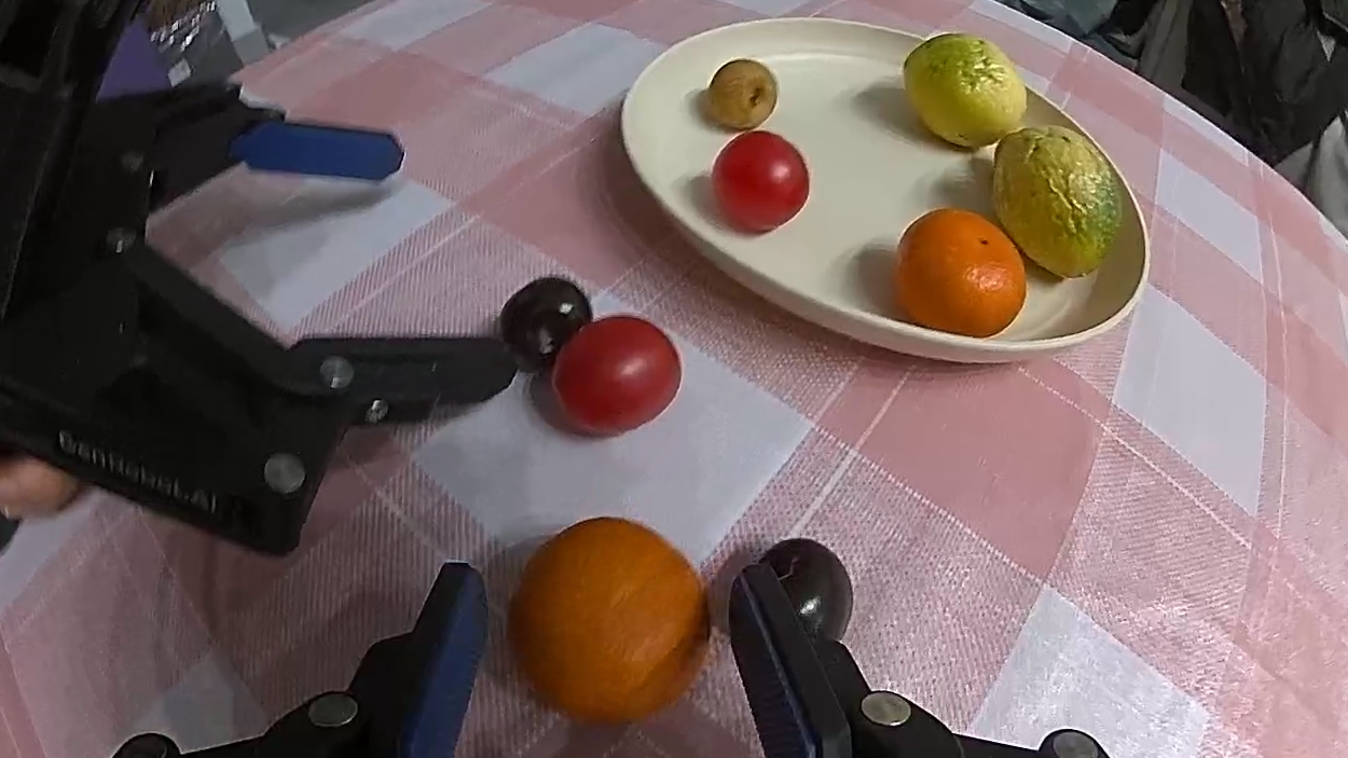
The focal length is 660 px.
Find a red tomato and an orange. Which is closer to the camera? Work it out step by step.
Red tomato: at (620, 371), depth ≈ 15.4 cm
Orange: at (608, 609), depth ≈ 11.1 cm
Compare the depths: 11.1 < 15.4
Closer to the camera: orange
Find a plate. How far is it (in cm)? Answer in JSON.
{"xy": [878, 171], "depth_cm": 22.2}
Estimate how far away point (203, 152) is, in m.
0.15
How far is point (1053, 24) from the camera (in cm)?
102.5
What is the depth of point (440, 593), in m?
0.11
